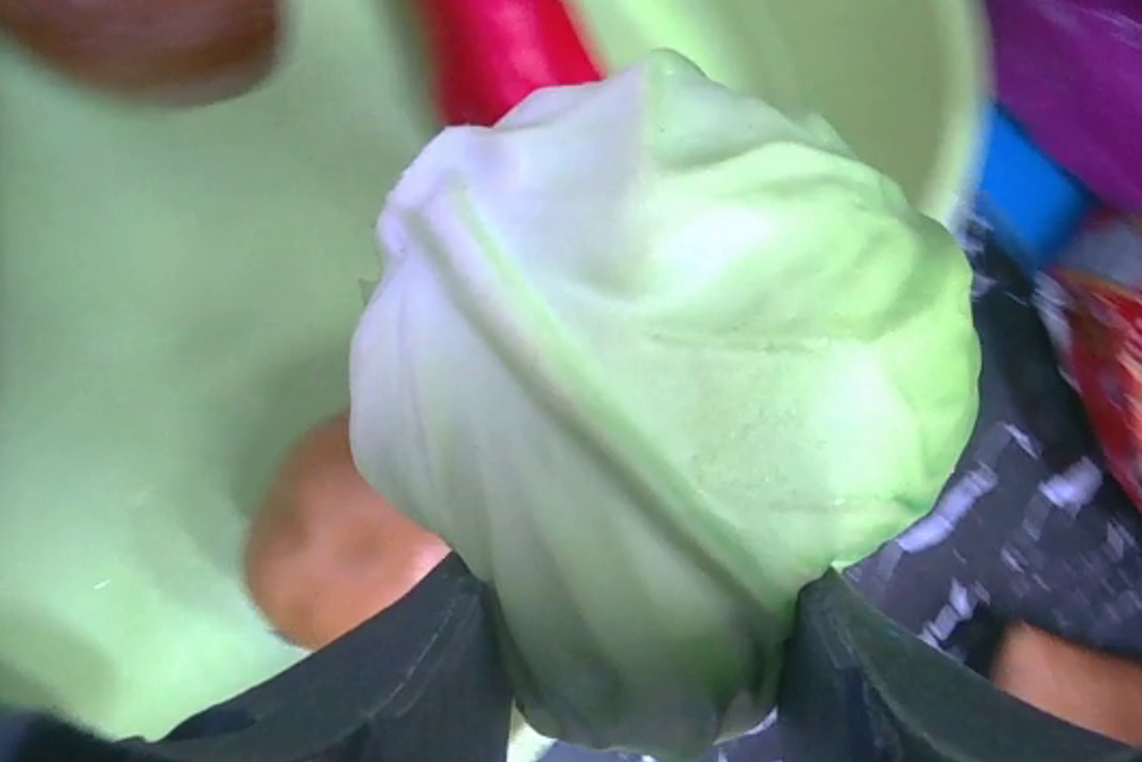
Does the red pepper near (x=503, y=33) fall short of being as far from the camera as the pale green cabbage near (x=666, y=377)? no
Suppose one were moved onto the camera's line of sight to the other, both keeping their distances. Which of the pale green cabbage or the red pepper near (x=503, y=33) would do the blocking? the pale green cabbage
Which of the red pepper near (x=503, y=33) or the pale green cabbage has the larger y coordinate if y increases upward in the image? the red pepper
